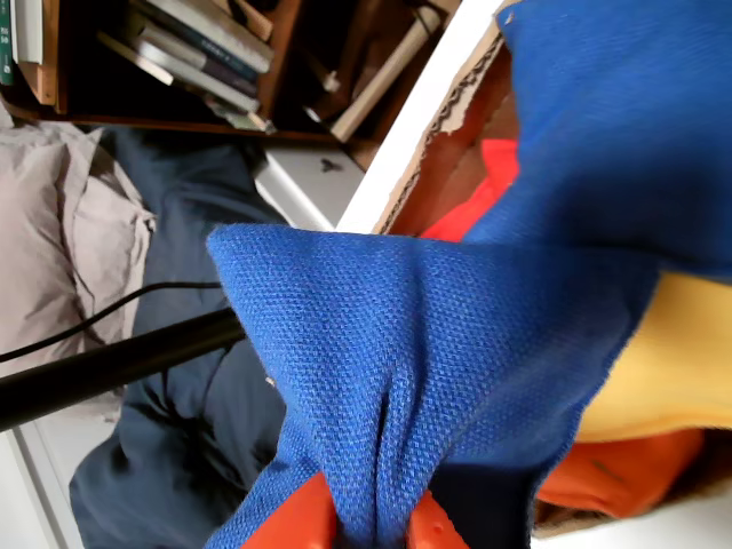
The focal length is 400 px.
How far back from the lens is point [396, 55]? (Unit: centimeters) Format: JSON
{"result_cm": 79.7}
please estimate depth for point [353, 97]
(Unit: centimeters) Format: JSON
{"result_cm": 83.5}
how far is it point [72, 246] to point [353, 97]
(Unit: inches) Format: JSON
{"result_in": 24.1}
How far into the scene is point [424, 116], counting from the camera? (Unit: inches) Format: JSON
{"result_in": 8.7}
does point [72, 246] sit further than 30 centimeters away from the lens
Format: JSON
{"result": true}
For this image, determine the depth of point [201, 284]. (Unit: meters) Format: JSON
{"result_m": 0.582}
